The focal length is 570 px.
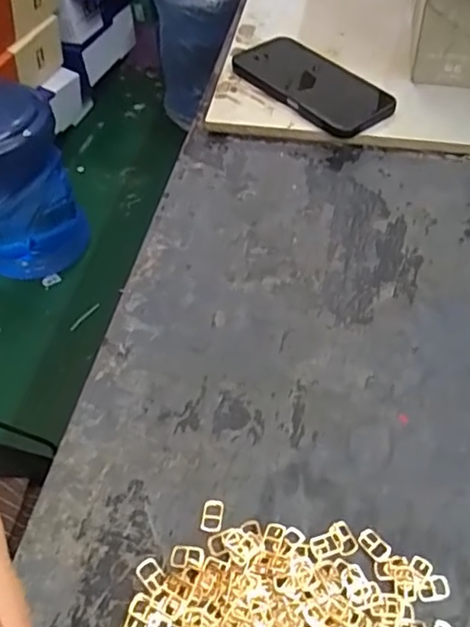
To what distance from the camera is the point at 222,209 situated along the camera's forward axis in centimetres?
49.6

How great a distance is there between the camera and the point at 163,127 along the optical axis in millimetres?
1786

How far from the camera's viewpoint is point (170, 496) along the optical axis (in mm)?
338

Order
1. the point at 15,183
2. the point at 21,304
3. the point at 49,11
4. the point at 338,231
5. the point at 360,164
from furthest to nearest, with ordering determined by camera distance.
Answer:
1. the point at 49,11
2. the point at 21,304
3. the point at 15,183
4. the point at 360,164
5. the point at 338,231

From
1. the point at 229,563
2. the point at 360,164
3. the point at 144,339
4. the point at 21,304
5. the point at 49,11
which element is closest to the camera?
the point at 229,563

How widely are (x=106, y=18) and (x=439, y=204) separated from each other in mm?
1488

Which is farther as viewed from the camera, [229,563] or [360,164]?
[360,164]

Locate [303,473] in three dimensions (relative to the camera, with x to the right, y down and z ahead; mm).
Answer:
(42, 97, 345)

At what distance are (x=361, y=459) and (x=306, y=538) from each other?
6.3 centimetres

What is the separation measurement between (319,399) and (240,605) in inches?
5.29

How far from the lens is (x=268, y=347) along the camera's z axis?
15.98 inches

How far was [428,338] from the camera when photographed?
396mm

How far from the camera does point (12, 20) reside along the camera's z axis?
4.501 feet

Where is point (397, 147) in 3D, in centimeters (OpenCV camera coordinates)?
(15.2, -15.4, 52.6)

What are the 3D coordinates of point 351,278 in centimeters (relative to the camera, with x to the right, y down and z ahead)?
(9.0, -2.7, 43.7)

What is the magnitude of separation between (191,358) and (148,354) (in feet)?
0.098

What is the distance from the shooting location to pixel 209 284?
17.42 inches

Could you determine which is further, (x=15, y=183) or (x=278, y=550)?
(x=15, y=183)

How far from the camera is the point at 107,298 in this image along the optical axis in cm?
134.3

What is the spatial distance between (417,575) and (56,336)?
3.619 feet

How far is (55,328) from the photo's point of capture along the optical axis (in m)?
1.305

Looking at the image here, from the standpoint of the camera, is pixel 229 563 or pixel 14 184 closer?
pixel 229 563

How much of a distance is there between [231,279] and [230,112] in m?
0.205
